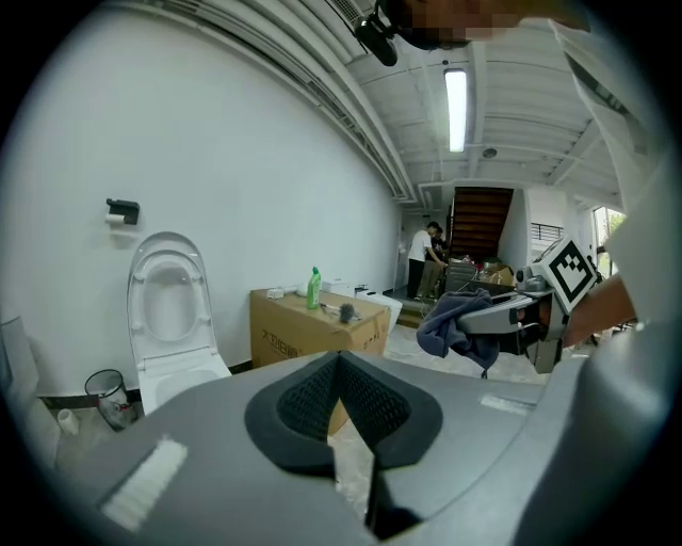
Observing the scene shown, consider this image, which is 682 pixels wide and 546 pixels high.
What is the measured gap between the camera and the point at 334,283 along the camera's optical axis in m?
1.530

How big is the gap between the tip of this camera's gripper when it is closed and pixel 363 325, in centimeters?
64.5

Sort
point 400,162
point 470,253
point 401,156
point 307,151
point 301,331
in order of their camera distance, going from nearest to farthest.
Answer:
point 301,331, point 307,151, point 400,162, point 401,156, point 470,253

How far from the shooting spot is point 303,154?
4.152ft

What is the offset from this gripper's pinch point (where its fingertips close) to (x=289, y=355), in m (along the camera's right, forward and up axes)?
(-0.284, 0.670, -0.396)

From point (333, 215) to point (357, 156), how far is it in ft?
3.687

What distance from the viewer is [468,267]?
2.453m

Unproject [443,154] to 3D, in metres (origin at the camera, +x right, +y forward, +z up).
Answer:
(1.703, 2.043, 1.952)

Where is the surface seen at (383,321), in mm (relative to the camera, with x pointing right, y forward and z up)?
(250, 918, -298)

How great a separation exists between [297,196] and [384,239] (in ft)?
7.263

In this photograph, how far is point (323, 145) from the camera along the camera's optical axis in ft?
4.760

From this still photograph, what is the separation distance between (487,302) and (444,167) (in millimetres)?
3444

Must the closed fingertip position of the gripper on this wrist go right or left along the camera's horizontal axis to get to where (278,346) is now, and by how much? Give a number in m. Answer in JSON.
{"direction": "left", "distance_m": 0.362}

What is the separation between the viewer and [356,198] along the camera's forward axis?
2.105 m

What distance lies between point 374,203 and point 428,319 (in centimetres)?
274.5

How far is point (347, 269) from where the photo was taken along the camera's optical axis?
212.6cm

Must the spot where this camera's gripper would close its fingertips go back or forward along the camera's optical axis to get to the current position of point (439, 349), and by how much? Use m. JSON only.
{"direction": "forward", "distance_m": 0.047}

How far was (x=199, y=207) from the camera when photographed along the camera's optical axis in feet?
2.332

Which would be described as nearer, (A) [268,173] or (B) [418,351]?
(A) [268,173]

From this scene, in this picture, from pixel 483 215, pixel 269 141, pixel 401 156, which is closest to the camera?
pixel 269 141

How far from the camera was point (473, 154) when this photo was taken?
1.658 meters

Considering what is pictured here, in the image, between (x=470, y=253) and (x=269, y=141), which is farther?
(x=470, y=253)

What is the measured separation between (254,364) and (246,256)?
2.707 ft

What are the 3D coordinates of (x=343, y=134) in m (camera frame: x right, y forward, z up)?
(0.034, 1.697, 1.756)

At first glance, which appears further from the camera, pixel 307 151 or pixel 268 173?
pixel 307 151

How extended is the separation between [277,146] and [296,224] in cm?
67.0

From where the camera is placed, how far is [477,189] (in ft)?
8.086
